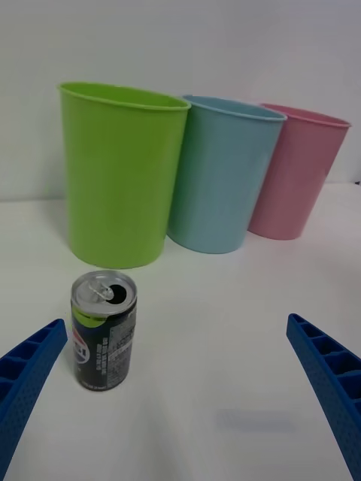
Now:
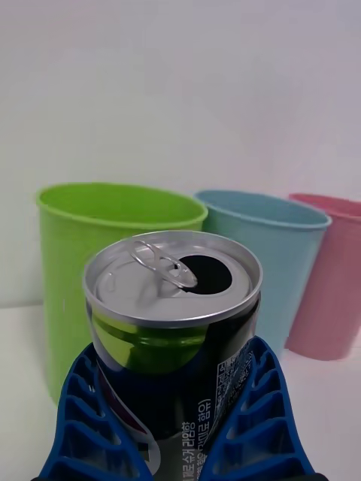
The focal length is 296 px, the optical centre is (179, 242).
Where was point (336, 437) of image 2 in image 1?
[278, 279]
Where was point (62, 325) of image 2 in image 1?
[83, 188]
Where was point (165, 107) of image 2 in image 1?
[154, 13]
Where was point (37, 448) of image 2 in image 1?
[69, 277]
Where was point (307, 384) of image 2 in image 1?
[263, 253]
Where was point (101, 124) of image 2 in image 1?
[96, 28]
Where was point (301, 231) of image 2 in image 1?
[261, 122]
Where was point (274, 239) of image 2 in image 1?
[241, 128]
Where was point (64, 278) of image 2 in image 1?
[85, 148]
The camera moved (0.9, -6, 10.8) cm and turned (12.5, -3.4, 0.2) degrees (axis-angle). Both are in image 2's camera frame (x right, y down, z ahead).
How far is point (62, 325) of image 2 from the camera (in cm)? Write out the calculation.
Match in image 1: (83, 188)
Lens distortion: small
With the camera's turn undone = (83, 188) rotated by (-12.5, 3.4, -0.2) degrees = (103, 254)
Shift in y = 254 - 325 = -71 px
Pixels from centre = 254 - 242 = 12 px
Depth = (focal length × move down - pixels from centre × move ahead) / shift = (296 × (-6) - 12 × 10.8) / (-71) = (-1776 - 129.6) / (-71) = -1905.6 / (-71) = 26.8 cm
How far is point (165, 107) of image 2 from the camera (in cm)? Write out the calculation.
Match in image 1: (154, 13)
Lens distortion: small
With the camera's turn undone = (154, 13) rotated by (-12.5, 3.4, -0.2) degrees = (173, 103)
Shift in x = 173 - 165 = 8 px, too small to triangulate
Estimated depth ≈ 44.4 cm
